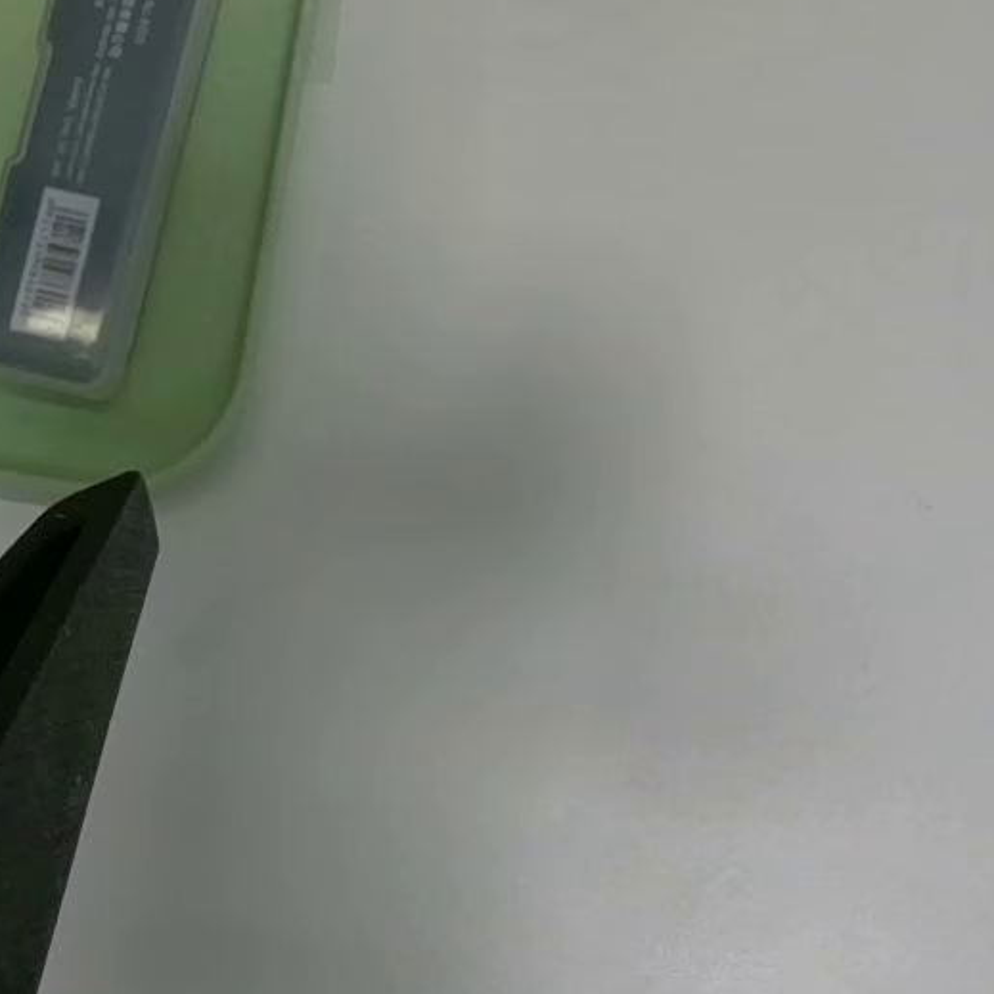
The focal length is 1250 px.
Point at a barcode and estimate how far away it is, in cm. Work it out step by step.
Position in the image: (69, 209)
Edge pixels: (40, 335), (69, 193)
Size in pixels = √((69 - 40)² + (335 - 193)²) = 145 px
Physical size ≈ 3.4 cm
Depth = focal length · physical size / size in pixels = 1250 · 3.4 / 145 = 29.3 cm
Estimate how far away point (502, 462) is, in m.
0.300
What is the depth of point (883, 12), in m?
0.310
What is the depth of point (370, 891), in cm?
29.3
